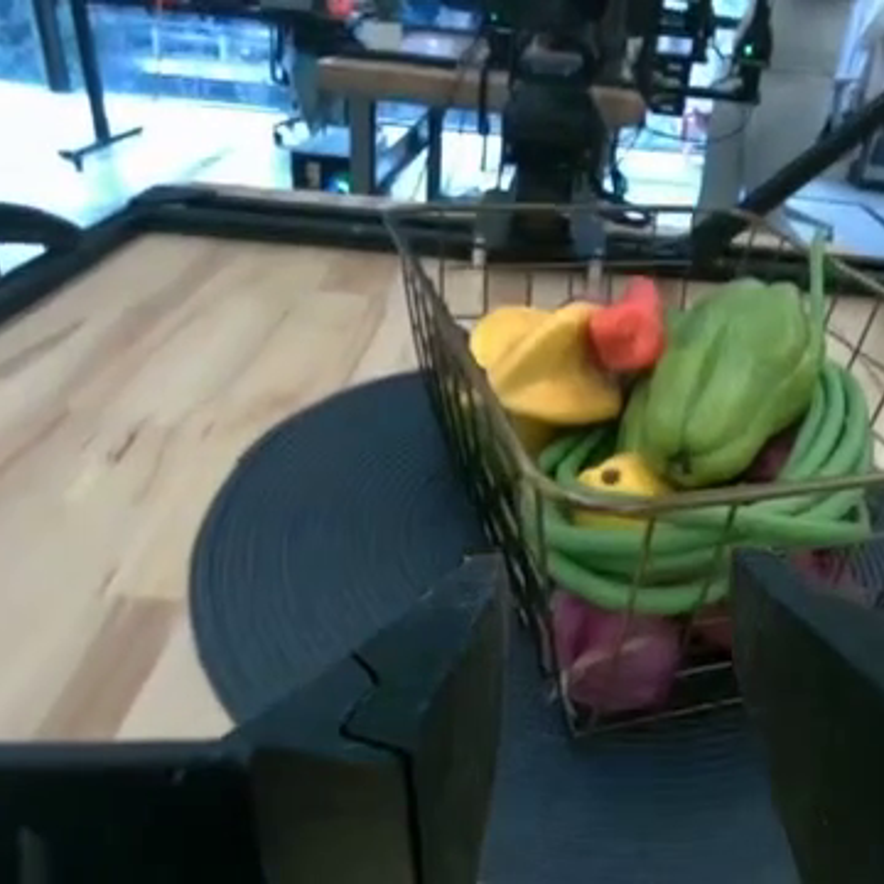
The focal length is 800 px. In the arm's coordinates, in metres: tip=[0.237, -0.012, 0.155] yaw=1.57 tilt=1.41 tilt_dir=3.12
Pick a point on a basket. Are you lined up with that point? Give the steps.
Basket: pixel (882, 566)
Where the gripper would land if lowered vertically: below the image
Offset right in the image ≈ 0.178 m
Offset up in the image ≈ 0.234 m
Image right, in the arm's axes = (cos(yaw), sin(yaw)) = (cos(1.57), sin(1.57)) = (0.001, 1.000)
Image up, in the arm's axes = (-sin(yaw), cos(yaw)) = (-1.000, 0.001)
Move = offset right × image right + offset up × image up = 0.178 × (0.001, 1.000) + 0.234 × (-1.000, 0.001) = (-0.234, 0.178) m
Target = tip + move = (0.237, -0.012) + (-0.234, 0.178) = (0.003, 0.166) m
Length of the move = √((-0.234)² + 0.178²) = 0.294 m
Lined up (within 0.02 m)? 0.294 ≥ 0.02, so no
